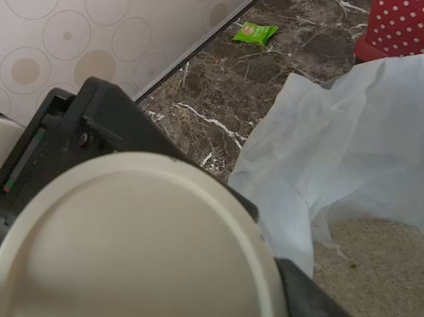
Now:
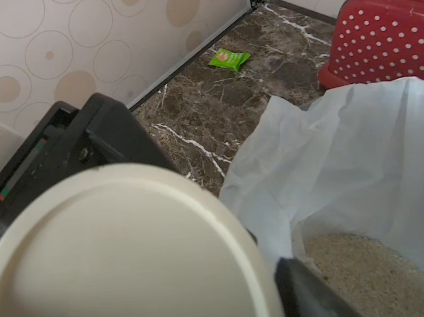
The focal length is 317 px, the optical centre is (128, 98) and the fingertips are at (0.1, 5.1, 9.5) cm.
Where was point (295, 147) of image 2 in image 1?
[314, 130]
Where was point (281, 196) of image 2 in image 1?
[299, 182]
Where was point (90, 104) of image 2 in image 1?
[85, 90]
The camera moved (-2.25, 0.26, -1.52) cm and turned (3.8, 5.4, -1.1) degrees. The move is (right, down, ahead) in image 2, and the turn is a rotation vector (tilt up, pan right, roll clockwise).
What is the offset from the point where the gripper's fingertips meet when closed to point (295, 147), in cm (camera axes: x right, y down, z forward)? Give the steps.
In image 1: (314, 130)
Lens distortion: small
Without the rotation = (314, 130) rotated by (-3.8, -5.4, 1.1) degrees = (276, 153)
Parallax in x = 276 - 295 = -19 px
Pixels from centre = 276 - 128 = 148 px
Depth = (focal length * move right - pixels from centre * move ahead) / parallax = (317 * (-2.25) - 148 * (-1.52)) / (-19) = (-713.25 - (-224.96)) / (-19) = -488.29 / (-19) = 25.7 cm
Right of the camera: about 13.5 cm
Down from the camera: about 3.7 cm
Offset = (right, down, depth) - fingertips = (13.5, 3.7, 25.7) - (0.1, 5.1, 9.5) = (13.4, -1.4, 16.2) cm
Is that point where the fingertips would close? no
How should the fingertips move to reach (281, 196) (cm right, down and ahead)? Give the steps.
In image 1: (299, 182)
Lens distortion: small
Without the rotation = (299, 182) rotated by (-3.8, -5.4, 1.1) degrees = (263, 204)
Parallax in x = 263 - 281 = -18 px
Pixels from centre = 263 - 128 = 135 px
Depth = (focal length * move right - pixels from centre * move ahead) / parallax = (317 * (-2.25) - 135 * (-1.52)) / (-18) = (-713.25 - (-205.2)) / (-18) = -508.05 / (-18) = 28.2 cm
Right of the camera: about 13.6 cm
Down from the camera: about 8.1 cm
Offset = (right, down, depth) - fingertips = (13.6, 8.1, 28.2) - (0.1, 5.1, 9.5) = (13.5, 3.0, 18.7) cm
Is that point where the fingertips would close? no
